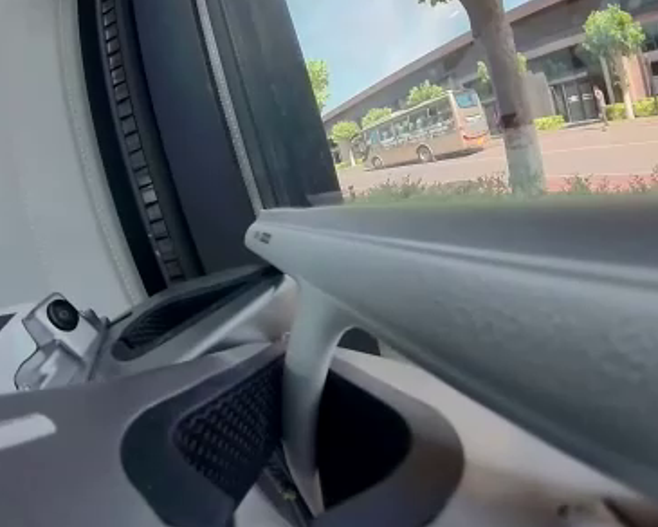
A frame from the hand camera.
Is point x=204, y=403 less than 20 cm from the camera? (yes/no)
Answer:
yes
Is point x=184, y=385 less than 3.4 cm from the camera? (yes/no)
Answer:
no
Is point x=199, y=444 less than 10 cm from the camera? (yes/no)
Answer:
yes
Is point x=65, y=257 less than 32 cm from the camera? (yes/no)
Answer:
yes
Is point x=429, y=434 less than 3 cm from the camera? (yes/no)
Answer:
no
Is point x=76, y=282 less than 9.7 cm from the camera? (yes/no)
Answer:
no
